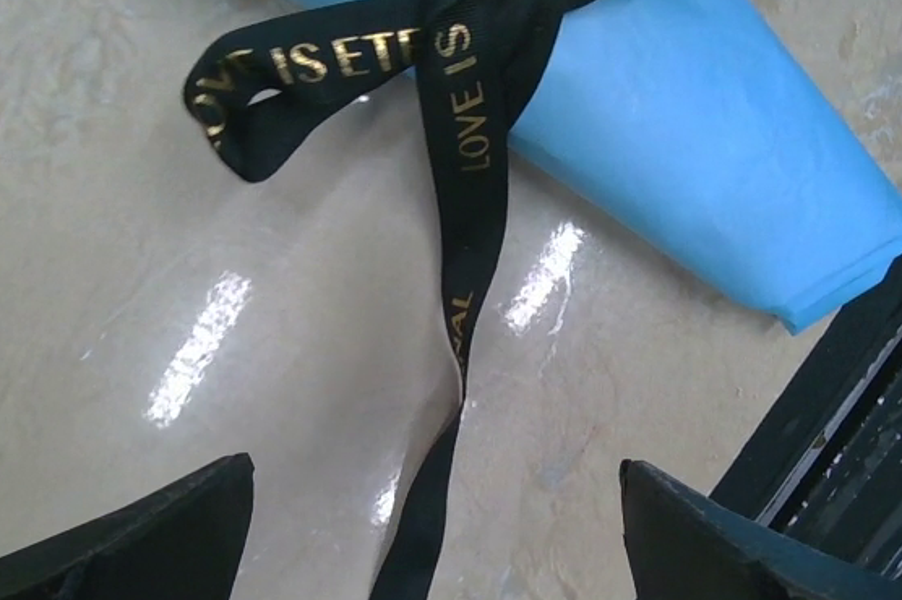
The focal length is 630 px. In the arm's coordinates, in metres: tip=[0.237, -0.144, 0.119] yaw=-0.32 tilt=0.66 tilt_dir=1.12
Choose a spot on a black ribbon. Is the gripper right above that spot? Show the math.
Black ribbon: pixel (476, 36)
Going straight down, the gripper lands at: (419, 379)
Gap right in the picture ≈ 0.014 m
Gap up in the picture ≈ 0.108 m
Picture right, in the arm's axes = (cos(yaw), sin(yaw)) = (cos(-0.32), sin(-0.32)) = (0.949, -0.315)
Picture up, in the arm's axes = (-sin(yaw), cos(yaw)) = (0.315, 0.949)
Move = gap right × picture right + gap up × picture up = 0.014 × (0.949, -0.315) + 0.108 × (0.315, 0.949) = (0.047, 0.098) m
New position = tip + move = (0.237, -0.144) + (0.047, 0.098) = (0.284, -0.046) m
Distance to move = √(0.047² + 0.098²) = 0.109 m
Lined up (within 0.02 m)? 0.109 ≥ 0.02, so no
